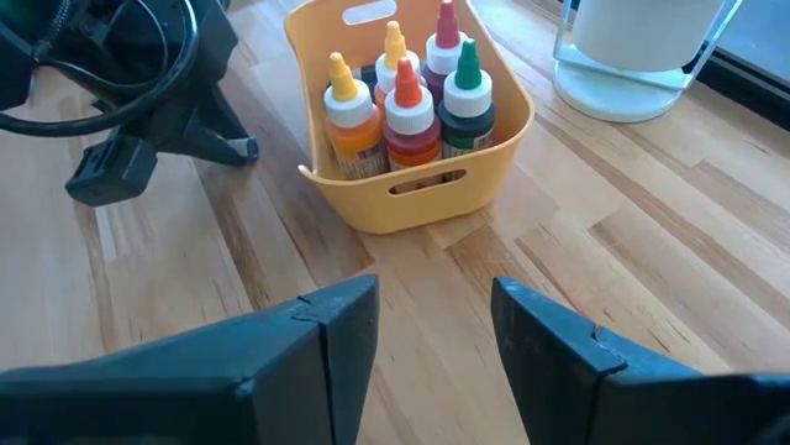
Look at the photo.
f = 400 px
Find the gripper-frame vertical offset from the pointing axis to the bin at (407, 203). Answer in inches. 0.8 in down.
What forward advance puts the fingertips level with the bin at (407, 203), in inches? 5.9 in.
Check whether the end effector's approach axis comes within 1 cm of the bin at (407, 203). No.
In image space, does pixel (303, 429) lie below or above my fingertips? Below.
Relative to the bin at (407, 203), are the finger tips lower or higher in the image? Lower.
